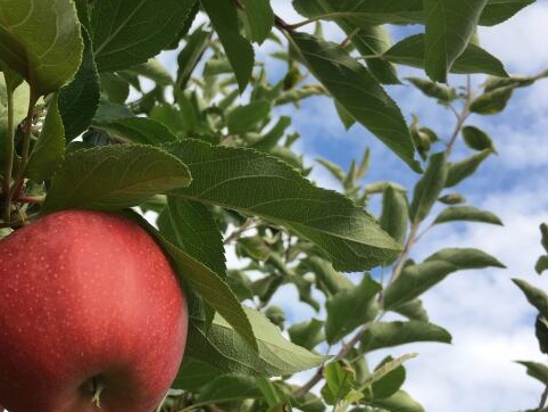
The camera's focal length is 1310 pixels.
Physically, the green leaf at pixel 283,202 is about 9.1 cm in length.
